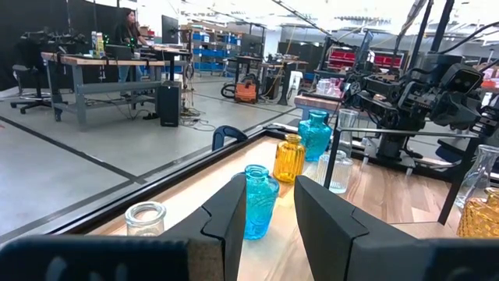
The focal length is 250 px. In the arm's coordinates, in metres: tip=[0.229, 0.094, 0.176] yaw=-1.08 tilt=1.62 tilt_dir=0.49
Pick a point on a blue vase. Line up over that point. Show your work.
Blue vase: pixel (262, 186)
Spot straight below the gripper: below the picture
Offset right in the picture ~ 0.014 m
Offset up in the picture ~ 0.208 m
Picture right, in the arm's axes = (cos(yaw), sin(yaw)) = (cos(-1.08), sin(-1.08)) = (0.471, -0.882)
Picture up, in the arm's axes = (-sin(yaw), cos(yaw)) = (0.882, 0.471)
Move = offset right * picture right + offset up * picture up = 0.014 * (0.471, -0.882) + 0.208 * (0.882, 0.471) = (0.190, 0.086) m
New position = tip + move = (0.229, 0.094) + (0.190, 0.086) = (0.419, 0.180) m
Distance to move = sqrt(0.190**2 + 0.086**2) = 0.209 m
Lined up already (within 0.02 m)? 0.209 >= 0.02, so no
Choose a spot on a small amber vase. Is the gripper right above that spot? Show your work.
Small amber vase: pixel (290, 154)
Spot straight below the gripper: below the picture
Offset right in the picture ~ 0.081 m
Offset up in the picture ~ 0.389 m
Picture right, in the arm's axes = (cos(yaw), sin(yaw)) = (cos(-1.08), sin(-1.08)) = (0.471, -0.882)
Picture up, in the arm's axes = (-sin(yaw), cos(yaw)) = (0.882, 0.471)
Move = offset right * picture right + offset up * picture up = 0.081 * (0.471, -0.882) + 0.389 * (0.882, 0.471) = (0.381, 0.112) m
New position = tip + move = (0.229, 0.094) + (0.381, 0.112) = (0.610, 0.206) m
Distance to move = sqrt(0.381**2 + 0.112**2) = 0.397 m
Lined up (within 0.02 m)? 0.397 >= 0.02, so no
